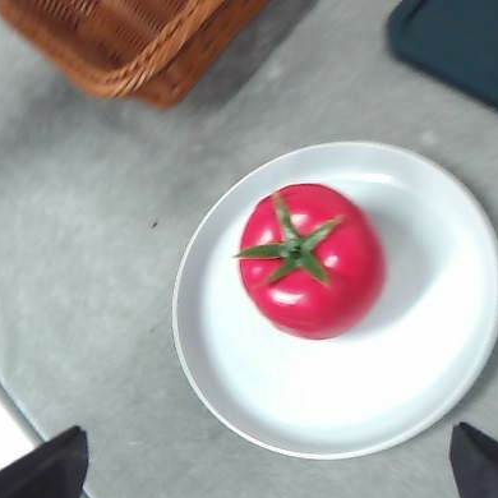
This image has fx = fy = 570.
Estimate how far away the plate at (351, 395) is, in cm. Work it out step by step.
Actual size: about 18.3 cm
Edge pixels: (338, 143), (338, 457)
Size in pixels = 457 - 143 = 314 px
Depth = focal length * actual size / size in pixels = 570 * 18.3 / 314 = 33.2 cm
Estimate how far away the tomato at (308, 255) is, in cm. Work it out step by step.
Actual size: about 7.9 cm
Edge pixels: (274, 192), (347, 329)
Size in pixels = sqrt((347 - 274)^2 + (329 - 192)^2) = 155 px
Depth = focal length * actual size / size in pixels = 570 * 7.9 / 155 = 29.1 cm
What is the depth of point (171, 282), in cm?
38.0
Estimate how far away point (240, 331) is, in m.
0.35
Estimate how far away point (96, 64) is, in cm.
41.9
